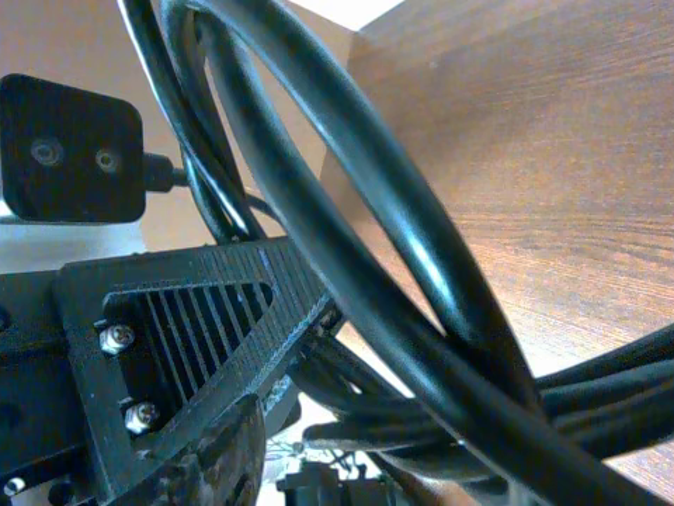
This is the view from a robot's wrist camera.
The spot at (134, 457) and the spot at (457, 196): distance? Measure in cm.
From the spot at (134, 457) to the spot at (457, 196) it is 54.0 centimeters.
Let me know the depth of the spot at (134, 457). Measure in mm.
Relative to the camera, the spot at (134, 457) sits at a depth of 113 millimeters.
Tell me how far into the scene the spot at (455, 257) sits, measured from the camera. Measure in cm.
The distance from the camera to the spot at (455, 257) is 6.1 centimeters.
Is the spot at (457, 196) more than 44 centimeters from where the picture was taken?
yes
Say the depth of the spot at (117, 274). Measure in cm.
The spot at (117, 274) has a depth from the camera of 11.8 centimeters.
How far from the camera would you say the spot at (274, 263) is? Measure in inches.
The estimated depth of the spot at (274, 263) from the camera is 4.0 inches.
